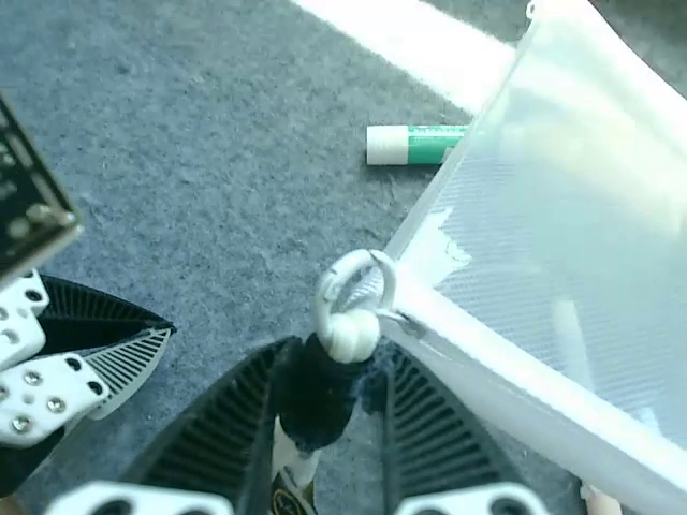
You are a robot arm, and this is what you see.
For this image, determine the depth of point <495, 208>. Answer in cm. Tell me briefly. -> In this image, the depth of point <495, 208> is roughly 24.8 centimetres.
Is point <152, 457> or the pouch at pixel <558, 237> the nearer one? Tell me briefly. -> Between point <152, 457> and the pouch at pixel <558, 237>, the lens is nearest to point <152, 457>.
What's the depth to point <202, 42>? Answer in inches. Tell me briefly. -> Looking through the camera, point <202, 42> is about 12.2 inches away.
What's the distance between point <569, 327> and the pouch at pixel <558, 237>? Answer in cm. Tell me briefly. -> The actual distance between point <569, 327> and the pouch at pixel <558, 237> is close to 4.6 centimetres.
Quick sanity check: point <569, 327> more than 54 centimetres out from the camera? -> no
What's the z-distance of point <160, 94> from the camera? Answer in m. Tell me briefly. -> The range from the camera to point <160, 94> is 0.294 metres.
